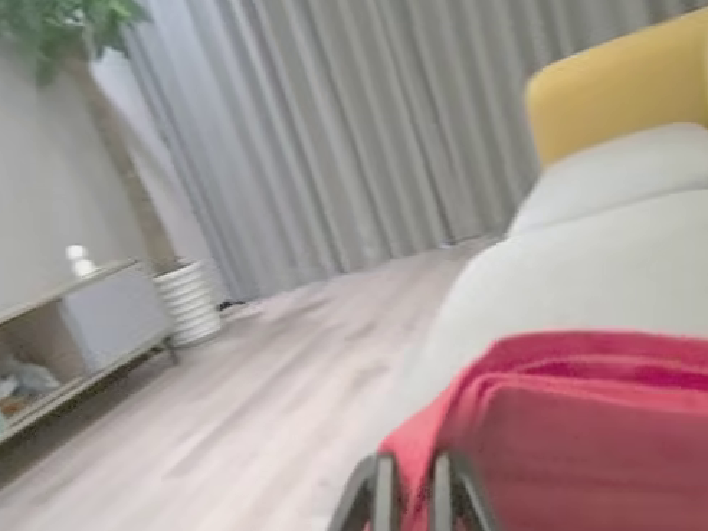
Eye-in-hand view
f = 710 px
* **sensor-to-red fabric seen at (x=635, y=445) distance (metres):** 0.1
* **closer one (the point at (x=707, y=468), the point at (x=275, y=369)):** point at (x=707, y=468)
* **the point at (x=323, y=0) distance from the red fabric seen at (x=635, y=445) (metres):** 3.9
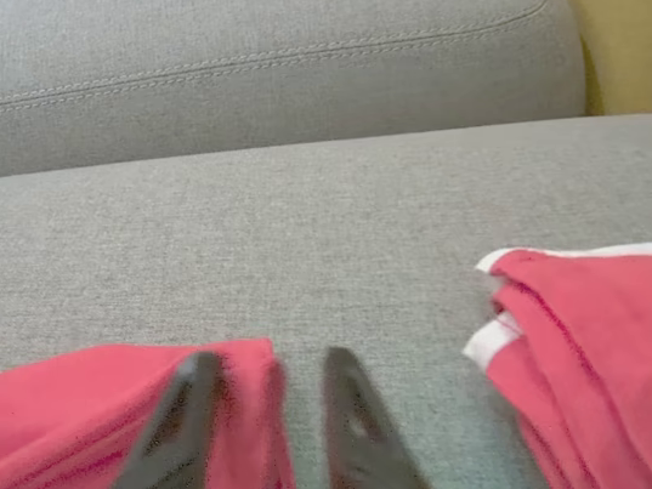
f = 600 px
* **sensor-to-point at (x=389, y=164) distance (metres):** 0.3
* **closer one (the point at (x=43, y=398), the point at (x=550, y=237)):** point at (x=43, y=398)
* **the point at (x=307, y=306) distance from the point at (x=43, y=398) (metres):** 0.1
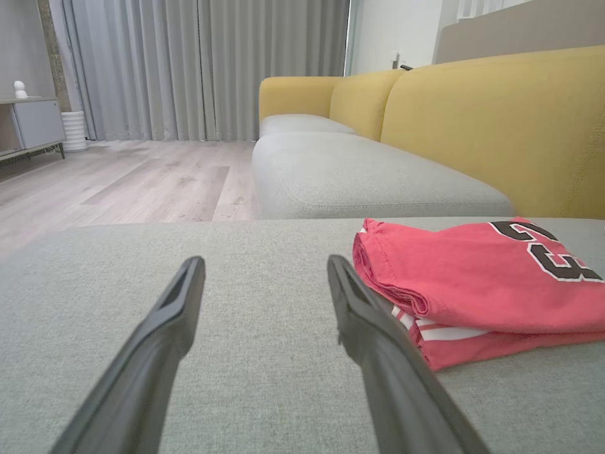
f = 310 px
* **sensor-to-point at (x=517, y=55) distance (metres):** 0.9
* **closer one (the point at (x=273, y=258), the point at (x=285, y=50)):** point at (x=273, y=258)
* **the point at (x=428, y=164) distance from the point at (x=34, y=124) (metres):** 2.7
